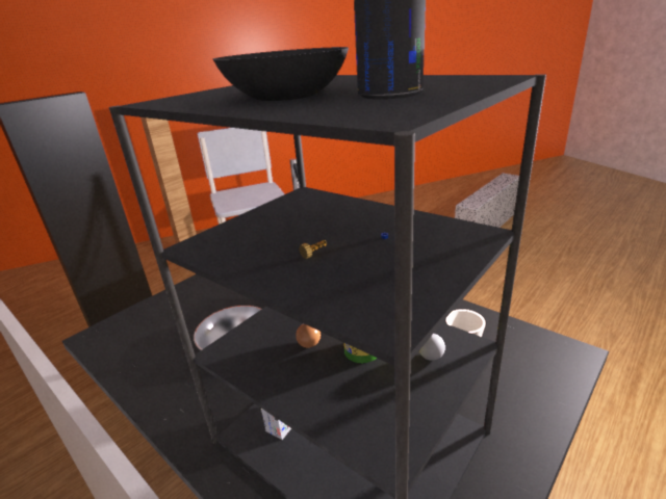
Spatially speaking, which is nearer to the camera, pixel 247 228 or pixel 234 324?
pixel 247 228

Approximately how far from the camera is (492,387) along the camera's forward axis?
70.0 cm

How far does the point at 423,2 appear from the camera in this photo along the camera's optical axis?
1.226 feet

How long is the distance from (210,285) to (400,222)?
1.080 meters

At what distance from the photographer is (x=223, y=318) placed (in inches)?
41.67

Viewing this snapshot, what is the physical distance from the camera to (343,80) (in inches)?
22.47

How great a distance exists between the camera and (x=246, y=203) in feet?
8.261

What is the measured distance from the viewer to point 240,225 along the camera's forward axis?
0.656 meters

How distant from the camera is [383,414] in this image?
55.8cm

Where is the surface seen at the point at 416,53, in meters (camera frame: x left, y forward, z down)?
(-0.078, 0.387, -0.182)

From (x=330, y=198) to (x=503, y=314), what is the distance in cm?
33.8

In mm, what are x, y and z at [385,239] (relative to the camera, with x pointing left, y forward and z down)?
(-73, 575, -14)

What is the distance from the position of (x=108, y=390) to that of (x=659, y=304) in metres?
2.461

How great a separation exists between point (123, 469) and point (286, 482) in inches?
11.53

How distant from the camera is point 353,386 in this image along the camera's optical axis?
60.5 cm

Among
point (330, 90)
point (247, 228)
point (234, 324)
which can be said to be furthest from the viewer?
point (234, 324)

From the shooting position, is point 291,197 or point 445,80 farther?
point 291,197

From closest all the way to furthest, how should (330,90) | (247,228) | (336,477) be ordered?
(330,90)
(247,228)
(336,477)

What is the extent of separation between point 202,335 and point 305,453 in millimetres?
409

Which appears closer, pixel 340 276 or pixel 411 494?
pixel 340 276

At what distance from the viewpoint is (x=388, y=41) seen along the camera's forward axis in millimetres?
375

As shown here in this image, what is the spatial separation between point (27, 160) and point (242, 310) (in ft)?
3.444

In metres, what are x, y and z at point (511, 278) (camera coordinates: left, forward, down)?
(-0.256, 0.597, 0.041)
